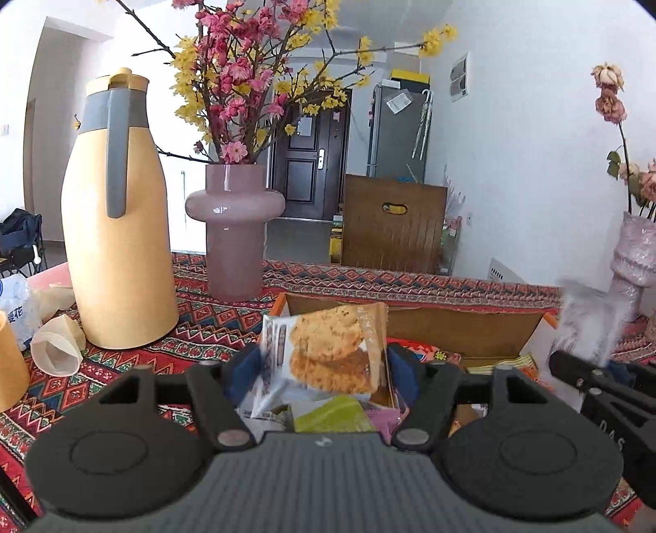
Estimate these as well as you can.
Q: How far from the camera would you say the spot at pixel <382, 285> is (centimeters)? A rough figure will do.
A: 54 centimeters
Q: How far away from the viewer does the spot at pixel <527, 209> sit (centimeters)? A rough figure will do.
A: 112 centimeters
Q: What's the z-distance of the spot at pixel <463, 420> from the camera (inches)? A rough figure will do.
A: 9 inches
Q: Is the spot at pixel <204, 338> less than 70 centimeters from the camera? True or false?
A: true
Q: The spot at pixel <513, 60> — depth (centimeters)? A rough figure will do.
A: 105 centimeters
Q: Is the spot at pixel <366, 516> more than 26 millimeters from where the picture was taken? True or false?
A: true
